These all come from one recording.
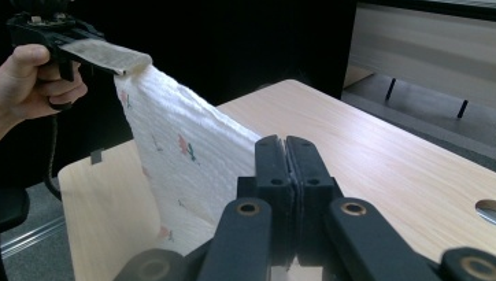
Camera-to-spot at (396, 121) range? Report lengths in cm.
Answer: 177 cm.
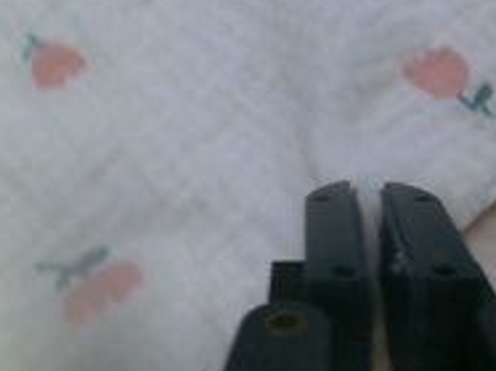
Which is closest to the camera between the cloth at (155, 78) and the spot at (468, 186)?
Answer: The spot at (468, 186).
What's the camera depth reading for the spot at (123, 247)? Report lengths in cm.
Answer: 12 cm.
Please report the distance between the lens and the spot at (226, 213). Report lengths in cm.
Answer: 11 cm.
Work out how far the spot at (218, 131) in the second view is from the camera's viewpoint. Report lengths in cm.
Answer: 13 cm.
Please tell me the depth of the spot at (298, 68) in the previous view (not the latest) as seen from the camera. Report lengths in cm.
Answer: 149 cm.
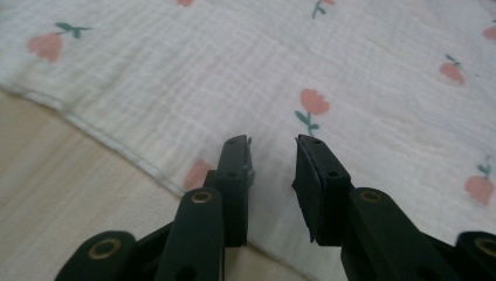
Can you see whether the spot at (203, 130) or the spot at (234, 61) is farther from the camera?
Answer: The spot at (234, 61).
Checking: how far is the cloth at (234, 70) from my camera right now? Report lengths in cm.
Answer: 14 cm.
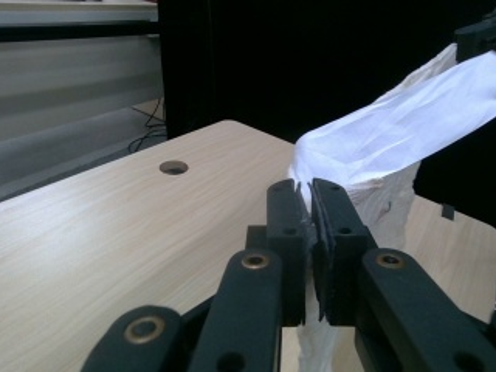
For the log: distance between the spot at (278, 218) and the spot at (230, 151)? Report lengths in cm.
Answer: 59 cm.
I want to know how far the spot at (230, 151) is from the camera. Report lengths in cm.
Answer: 67 cm.
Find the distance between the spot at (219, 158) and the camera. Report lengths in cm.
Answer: 64 cm.
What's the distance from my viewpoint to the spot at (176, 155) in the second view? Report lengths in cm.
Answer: 13 cm.
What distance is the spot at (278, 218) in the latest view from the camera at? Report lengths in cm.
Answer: 8 cm.
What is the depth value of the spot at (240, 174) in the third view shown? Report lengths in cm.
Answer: 8 cm.
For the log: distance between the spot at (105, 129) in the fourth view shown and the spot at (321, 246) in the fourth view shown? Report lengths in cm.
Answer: 211 cm.
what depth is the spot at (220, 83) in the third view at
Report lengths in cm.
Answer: 14 cm.
